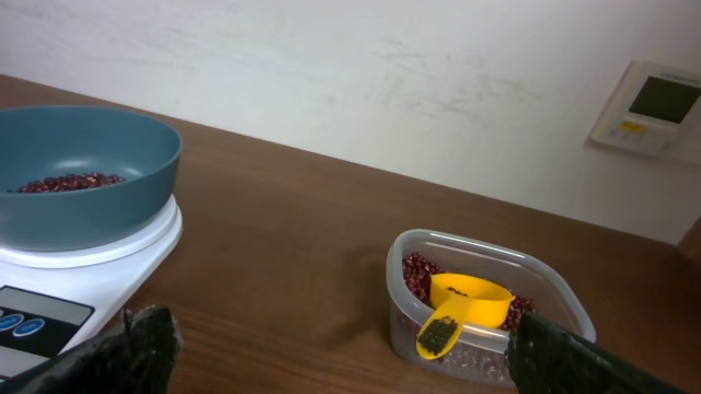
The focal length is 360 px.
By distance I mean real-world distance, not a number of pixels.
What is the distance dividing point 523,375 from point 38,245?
12.21 inches

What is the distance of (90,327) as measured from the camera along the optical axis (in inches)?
9.46

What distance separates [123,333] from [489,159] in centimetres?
60.5

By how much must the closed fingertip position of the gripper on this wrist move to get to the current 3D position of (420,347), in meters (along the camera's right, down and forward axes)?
(0.041, 0.050, 0.104)

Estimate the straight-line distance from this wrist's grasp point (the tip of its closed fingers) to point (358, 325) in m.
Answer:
0.24

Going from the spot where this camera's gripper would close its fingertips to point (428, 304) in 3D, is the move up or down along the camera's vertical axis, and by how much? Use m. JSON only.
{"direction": "down", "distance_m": 0.056}

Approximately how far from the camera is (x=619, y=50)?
501 mm

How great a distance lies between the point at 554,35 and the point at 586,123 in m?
0.15

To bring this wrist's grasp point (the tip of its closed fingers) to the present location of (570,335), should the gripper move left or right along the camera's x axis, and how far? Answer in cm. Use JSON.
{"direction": "right", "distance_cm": 4.8}

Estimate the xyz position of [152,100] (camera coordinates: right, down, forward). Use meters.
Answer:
(-0.344, -0.170, 0.624)

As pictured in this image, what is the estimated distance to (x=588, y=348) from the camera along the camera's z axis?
0.07 metres

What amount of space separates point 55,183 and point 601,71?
0.69 meters

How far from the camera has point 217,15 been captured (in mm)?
547

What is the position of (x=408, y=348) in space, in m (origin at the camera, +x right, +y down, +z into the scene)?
(0.049, 0.123, 0.286)

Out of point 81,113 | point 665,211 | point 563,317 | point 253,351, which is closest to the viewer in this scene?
point 253,351

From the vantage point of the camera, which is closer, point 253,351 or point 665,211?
point 253,351

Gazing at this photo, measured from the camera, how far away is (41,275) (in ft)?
0.86

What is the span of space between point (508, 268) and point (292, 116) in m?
0.42

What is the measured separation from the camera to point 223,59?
57.7 cm

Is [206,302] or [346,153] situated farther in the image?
[346,153]

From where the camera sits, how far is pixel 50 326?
0.772 ft

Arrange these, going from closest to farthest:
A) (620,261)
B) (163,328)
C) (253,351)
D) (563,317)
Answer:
(163,328), (253,351), (563,317), (620,261)

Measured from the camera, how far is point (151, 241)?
309mm

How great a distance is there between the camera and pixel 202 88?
0.60 metres

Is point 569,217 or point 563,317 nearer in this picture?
point 563,317

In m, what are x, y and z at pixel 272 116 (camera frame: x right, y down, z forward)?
(-0.129, -0.137, 0.612)

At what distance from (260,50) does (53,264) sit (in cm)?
41.9
